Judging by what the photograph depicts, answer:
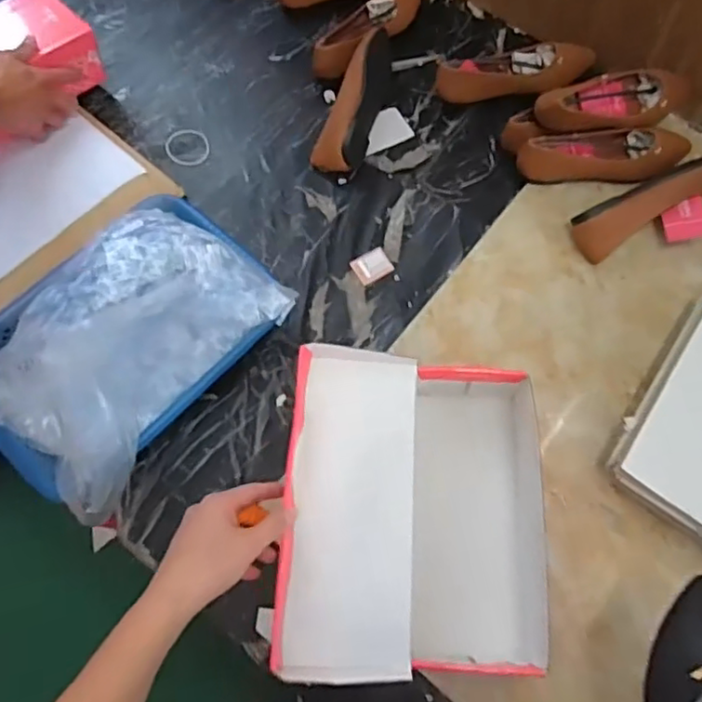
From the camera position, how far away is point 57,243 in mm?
811

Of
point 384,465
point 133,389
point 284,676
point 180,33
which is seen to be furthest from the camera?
point 180,33

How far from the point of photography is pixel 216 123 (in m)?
0.921

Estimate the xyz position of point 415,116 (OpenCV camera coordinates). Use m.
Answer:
(0.098, -0.358, 0.910)

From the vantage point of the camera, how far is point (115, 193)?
0.842 m

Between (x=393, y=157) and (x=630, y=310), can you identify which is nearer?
(x=630, y=310)

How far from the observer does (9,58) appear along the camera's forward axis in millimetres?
747

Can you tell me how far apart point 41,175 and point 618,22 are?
833mm

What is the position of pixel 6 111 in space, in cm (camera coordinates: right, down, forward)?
(-40.7, -28.8, 73.5)

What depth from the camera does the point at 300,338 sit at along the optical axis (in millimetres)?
787

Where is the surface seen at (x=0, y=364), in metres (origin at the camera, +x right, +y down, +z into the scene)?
(-0.387, 0.011, 0.718)

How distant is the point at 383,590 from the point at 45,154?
702mm

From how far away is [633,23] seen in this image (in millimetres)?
818

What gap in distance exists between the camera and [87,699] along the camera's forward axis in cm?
42.0

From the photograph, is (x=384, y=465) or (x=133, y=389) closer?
(x=384, y=465)

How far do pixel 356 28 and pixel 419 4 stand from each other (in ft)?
0.445

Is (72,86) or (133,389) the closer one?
(133,389)

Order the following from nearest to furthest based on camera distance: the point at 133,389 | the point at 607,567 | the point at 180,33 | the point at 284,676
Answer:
the point at 284,676
the point at 607,567
the point at 133,389
the point at 180,33

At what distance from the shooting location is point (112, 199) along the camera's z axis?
841 mm

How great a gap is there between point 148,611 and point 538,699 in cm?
39.2

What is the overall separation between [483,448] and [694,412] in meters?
0.303

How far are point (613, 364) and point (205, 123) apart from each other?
0.672 m

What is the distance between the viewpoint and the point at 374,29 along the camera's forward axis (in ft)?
2.933
